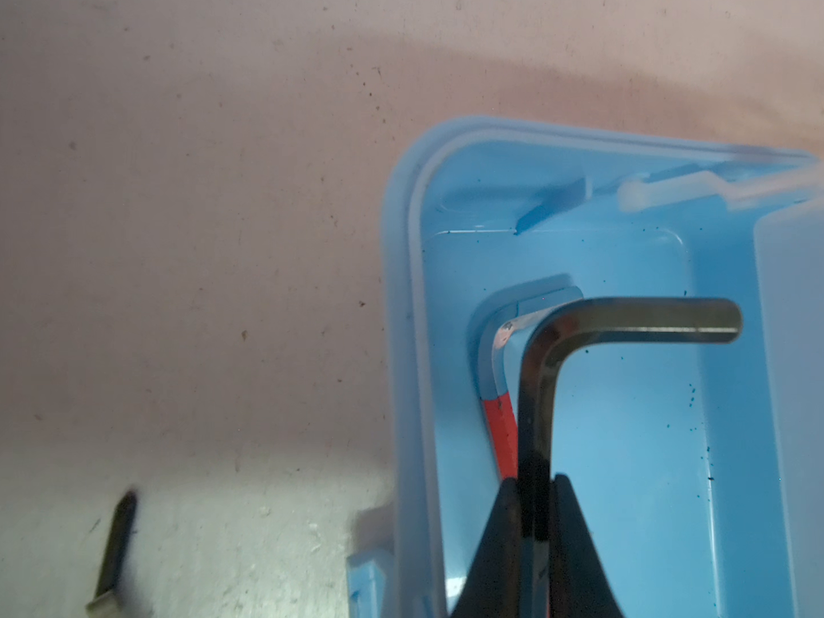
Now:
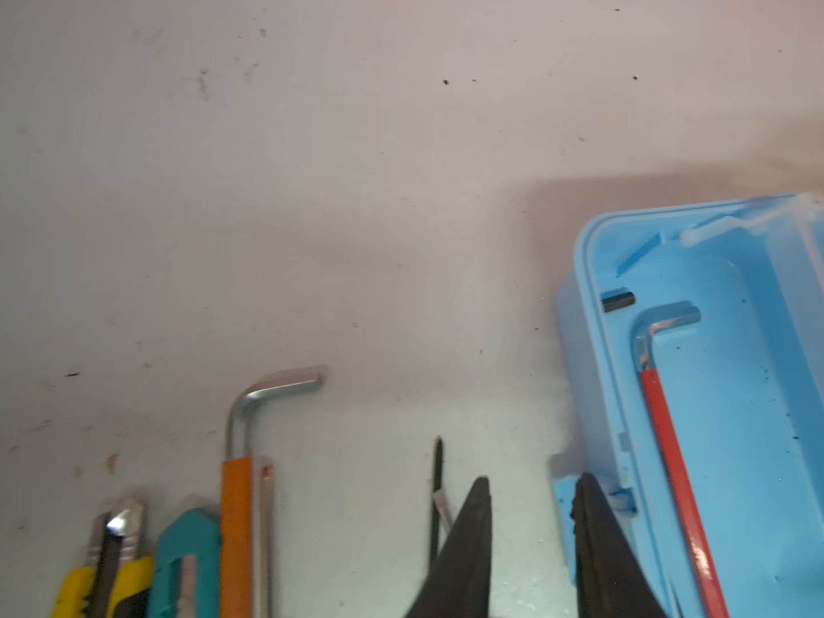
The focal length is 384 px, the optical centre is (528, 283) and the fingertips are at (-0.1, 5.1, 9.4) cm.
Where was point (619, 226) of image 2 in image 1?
[513, 147]
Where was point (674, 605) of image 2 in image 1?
out of view
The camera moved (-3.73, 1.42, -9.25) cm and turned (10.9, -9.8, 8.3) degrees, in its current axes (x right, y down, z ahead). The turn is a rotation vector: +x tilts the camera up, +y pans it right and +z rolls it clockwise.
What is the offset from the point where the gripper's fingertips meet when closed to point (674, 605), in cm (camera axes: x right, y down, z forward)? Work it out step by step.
Match in image 1: out of view, so can't triangulate
Depth: about 14.1 cm
Right of the camera: about 5.3 cm
Down from the camera: about 11.1 cm
From the fingertips = (right, down, depth) - fingertips = (5.3, 11.1, 14.1) - (-0.1, 5.1, 9.4) = (5.4, 6.0, 4.7) cm
Is that point where the fingertips would close? no
